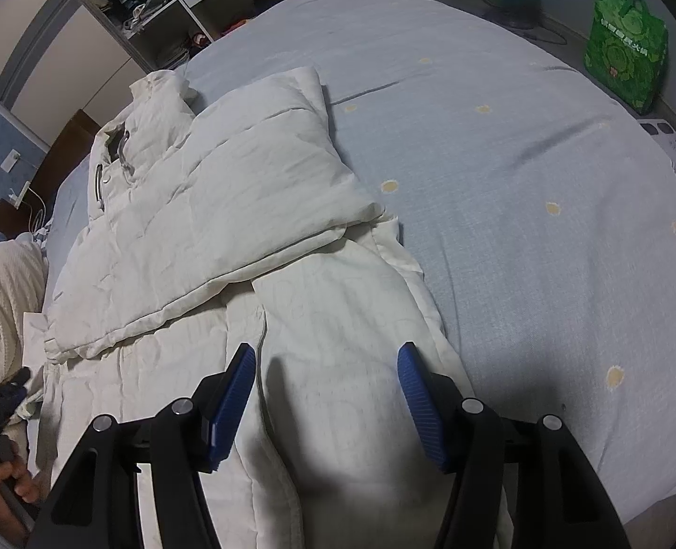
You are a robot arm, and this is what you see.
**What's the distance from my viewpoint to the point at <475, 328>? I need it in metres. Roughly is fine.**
About 0.14m.

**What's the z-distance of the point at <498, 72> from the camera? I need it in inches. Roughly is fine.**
I'd say 8in.

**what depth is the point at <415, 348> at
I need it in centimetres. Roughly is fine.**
Maybe 11cm.

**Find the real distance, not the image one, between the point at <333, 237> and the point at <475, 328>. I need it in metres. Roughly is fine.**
0.09m

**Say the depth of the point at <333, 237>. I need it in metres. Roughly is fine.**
0.16m.

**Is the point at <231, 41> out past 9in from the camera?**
yes

